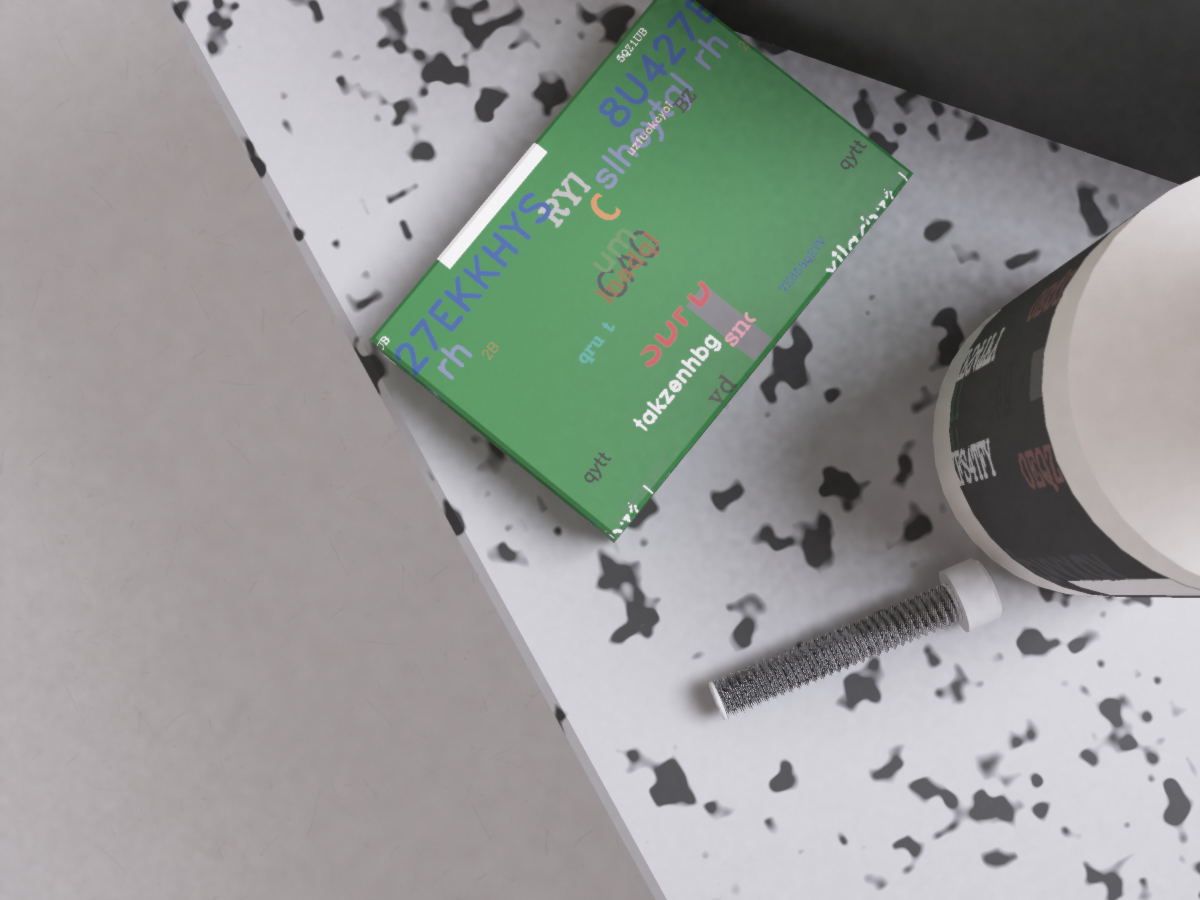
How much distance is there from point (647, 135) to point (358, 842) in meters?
0.820

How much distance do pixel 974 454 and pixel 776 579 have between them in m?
0.049

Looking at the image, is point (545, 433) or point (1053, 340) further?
point (545, 433)

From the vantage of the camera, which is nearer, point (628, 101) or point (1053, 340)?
point (1053, 340)

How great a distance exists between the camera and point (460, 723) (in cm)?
104.3

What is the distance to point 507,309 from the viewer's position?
292 mm

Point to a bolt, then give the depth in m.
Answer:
(868, 637), 0.300 m

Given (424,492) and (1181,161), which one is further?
(424,492)

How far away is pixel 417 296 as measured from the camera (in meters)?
0.292

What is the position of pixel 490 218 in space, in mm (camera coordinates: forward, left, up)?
(293, 20, 42)

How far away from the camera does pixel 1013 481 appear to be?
0.856ft

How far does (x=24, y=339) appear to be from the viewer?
1065 mm

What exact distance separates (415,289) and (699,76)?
6.5 centimetres

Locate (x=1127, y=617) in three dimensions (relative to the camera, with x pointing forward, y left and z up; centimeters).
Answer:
(30.9, -10.0, -3.2)

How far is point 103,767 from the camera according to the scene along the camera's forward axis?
104.1 cm

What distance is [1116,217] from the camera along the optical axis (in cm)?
31.6

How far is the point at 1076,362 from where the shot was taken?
8.73 inches

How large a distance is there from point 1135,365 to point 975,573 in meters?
0.092
